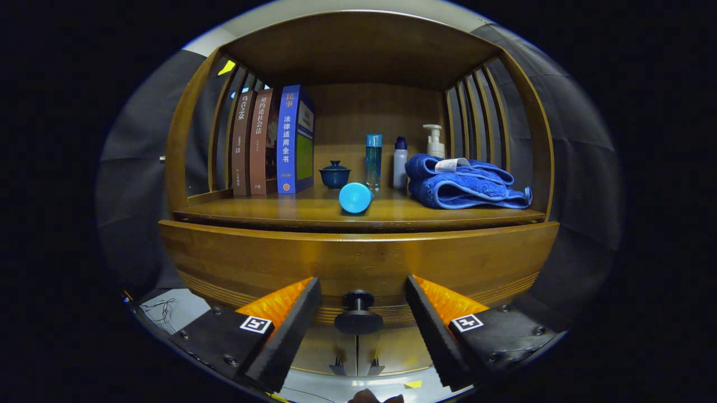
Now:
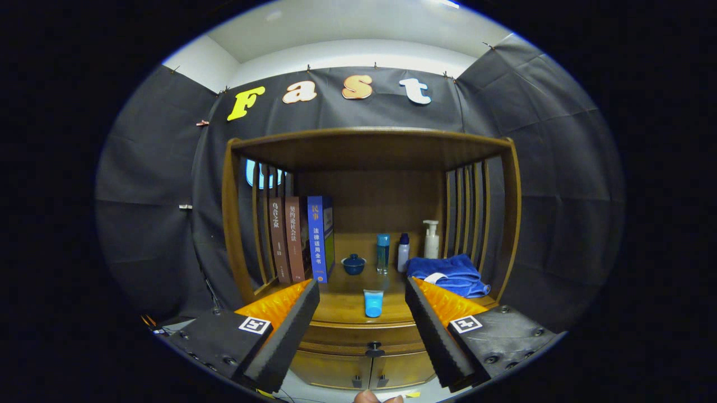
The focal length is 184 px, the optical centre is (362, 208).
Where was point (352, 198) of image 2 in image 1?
[338, 107]
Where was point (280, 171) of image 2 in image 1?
[260, 82]
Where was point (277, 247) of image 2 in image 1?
[237, 143]
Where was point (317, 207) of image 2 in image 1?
[292, 95]
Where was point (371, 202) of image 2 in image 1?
[360, 111]
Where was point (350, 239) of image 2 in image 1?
[334, 152]
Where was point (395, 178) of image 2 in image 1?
[389, 89]
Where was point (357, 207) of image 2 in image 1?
[344, 116]
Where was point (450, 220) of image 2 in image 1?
[455, 135]
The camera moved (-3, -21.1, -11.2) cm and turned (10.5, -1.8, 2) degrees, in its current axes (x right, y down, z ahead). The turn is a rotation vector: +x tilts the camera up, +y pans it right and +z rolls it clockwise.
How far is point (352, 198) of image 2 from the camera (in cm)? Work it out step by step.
Match in image 1: (338, 107)
Lens distortion: too large to triangulate
Depth by eye: about 63.1 cm
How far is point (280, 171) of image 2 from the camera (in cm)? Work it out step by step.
Match in image 1: (260, 82)
Lens distortion: too large to triangulate
Depth by eye: about 53.3 cm
